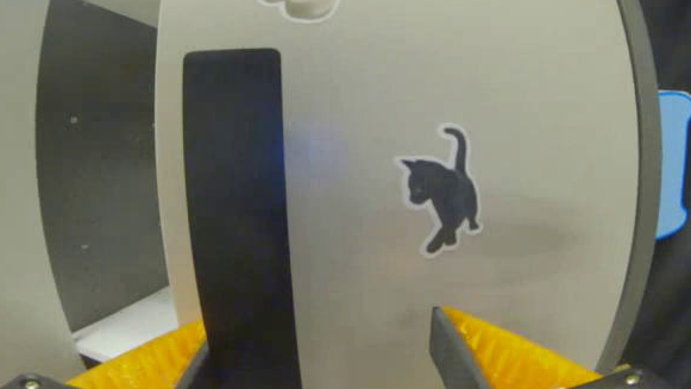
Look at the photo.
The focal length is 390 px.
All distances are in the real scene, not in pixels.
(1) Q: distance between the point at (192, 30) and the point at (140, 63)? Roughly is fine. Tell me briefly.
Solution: Best guess: 0.40 meters.
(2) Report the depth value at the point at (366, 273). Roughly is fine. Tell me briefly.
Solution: Roughly 0.16 meters.
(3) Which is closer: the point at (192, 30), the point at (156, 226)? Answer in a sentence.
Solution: Pretty sure it's the point at (192, 30).
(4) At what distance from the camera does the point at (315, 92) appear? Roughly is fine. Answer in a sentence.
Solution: It's roughly 0.14 meters from the lens.
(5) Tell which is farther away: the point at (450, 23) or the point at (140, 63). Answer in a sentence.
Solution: My answer is the point at (140, 63).
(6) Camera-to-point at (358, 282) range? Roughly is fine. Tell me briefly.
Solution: 0.16 meters or so.
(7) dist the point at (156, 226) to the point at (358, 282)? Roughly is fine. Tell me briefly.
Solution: 0.44 meters
